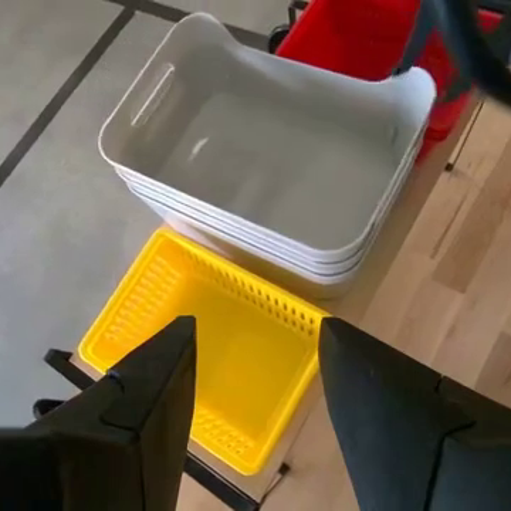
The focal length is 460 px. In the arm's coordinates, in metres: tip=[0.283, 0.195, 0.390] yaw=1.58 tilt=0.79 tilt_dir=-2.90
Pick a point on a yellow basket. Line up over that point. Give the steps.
Yellow basket: pixel (257, 324)
Going straight down, the gripper lands at: (326, 431)
Error right in the image ≈ -0.043 m
Error up in the image ≈ 0.075 m
Image right, in the arm's axes = (cos(yaw), sin(yaw)) = (cos(1.58), sin(1.58)) = (-0.009, 1.000)
Image up, in the arm's axes = (-sin(yaw), cos(yaw)) = (-1.000, -0.009)
Move = error right * image right + error up * image up = -0.043 * (-0.009, 1.000) + 0.075 * (-1.000, -0.009) = (-0.075, -0.044) m
Goal = tip + move = (0.283, 0.195) + (-0.075, -0.044) = (0.208, 0.151) m
Length of the move = sqrt((-0.075)^2 + (-0.044)^2) = 0.087 m
Lined up to begin with (within 0.02 m)? 0.087 >= 0.02, so no
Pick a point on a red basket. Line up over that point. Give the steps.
Red basket: pixel (349, 34)
Going straight down, the gripper lands at: (326, 431)
Error right in the image ≈ 0.058 m
Error up in the image ≈ 0.343 m
Image right, in the arm's axes = (cos(yaw), sin(yaw)) = (cos(1.58), sin(1.58)) = (-0.009, 1.000)
Image up, in the arm's axes = (-sin(yaw), cos(yaw)) = (-1.000, -0.009)
Move = error right * image right + error up * image up = 0.058 * (-0.009, 1.000) + 0.343 * (-1.000, -0.009) = (-0.344, 0.055) m
Goal = tip + move = (0.283, 0.195) + (-0.344, 0.055) = (-0.061, 0.250) m
Length of the move = sqrt((-0.344)^2 + 0.055^2) = 0.348 m
Lined up to begin with (within 0.02 m)? 0.348 >= 0.02, so no
